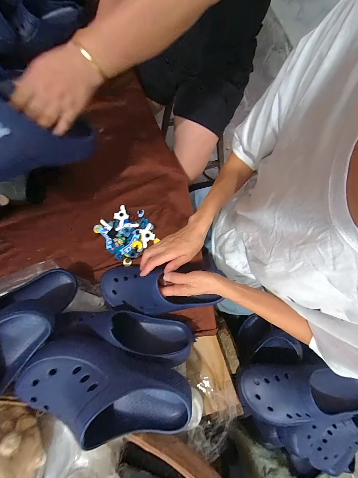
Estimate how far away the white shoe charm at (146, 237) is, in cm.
49.4
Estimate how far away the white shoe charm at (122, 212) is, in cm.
51.3
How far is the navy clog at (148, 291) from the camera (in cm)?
43.2
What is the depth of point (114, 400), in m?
0.270
